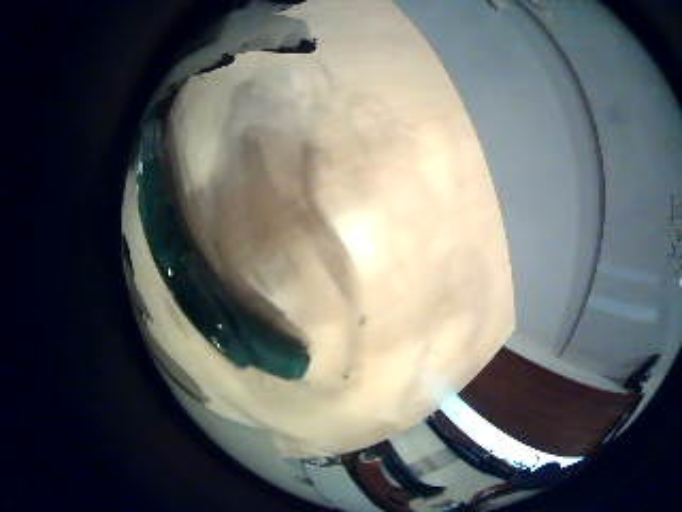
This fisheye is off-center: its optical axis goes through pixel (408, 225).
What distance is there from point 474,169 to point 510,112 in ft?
0.509

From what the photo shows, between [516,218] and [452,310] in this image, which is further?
[516,218]

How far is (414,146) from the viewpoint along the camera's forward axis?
132 mm

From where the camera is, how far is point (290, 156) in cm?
8.6

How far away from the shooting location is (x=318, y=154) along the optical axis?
0.096m

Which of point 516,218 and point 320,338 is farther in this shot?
point 516,218

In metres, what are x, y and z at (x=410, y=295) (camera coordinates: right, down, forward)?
(0.001, 0.063, 0.138)

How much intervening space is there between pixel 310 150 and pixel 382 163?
54 millimetres

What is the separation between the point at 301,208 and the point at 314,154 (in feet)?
0.124

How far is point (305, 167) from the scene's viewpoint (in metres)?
0.092

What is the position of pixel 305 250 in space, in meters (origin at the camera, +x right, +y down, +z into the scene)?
(-0.070, 0.017, 0.096)

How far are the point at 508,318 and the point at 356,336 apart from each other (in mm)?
285

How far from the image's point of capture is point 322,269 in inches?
4.01

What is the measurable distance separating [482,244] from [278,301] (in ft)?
0.692

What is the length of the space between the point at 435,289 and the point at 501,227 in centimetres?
13.3

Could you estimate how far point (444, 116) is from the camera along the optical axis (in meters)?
0.147

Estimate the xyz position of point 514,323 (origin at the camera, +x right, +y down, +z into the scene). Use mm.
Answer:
(229, 213, 273)

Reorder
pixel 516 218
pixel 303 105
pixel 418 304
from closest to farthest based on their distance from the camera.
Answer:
1. pixel 303 105
2. pixel 418 304
3. pixel 516 218

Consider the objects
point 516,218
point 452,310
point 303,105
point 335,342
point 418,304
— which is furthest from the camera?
point 516,218

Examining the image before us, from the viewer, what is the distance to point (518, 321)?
38.6cm

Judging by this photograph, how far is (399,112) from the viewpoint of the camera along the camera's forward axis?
0.402 ft

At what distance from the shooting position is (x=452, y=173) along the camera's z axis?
155 millimetres

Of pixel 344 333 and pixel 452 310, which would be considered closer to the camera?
pixel 344 333
